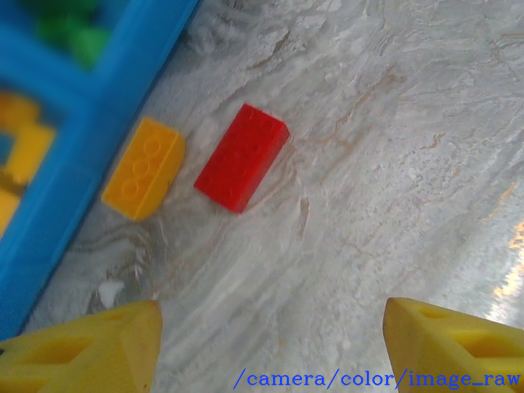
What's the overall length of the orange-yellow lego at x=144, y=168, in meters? Along its longest axis, the orange-yellow lego at x=144, y=168 measures 0.064m.
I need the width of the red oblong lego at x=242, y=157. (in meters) The red oblong lego at x=242, y=157 is roughly 0.035m across.
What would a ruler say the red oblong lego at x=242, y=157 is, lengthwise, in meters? The longest visible dimension of the red oblong lego at x=242, y=157 is 0.063m.
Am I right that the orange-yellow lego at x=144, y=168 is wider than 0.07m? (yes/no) no
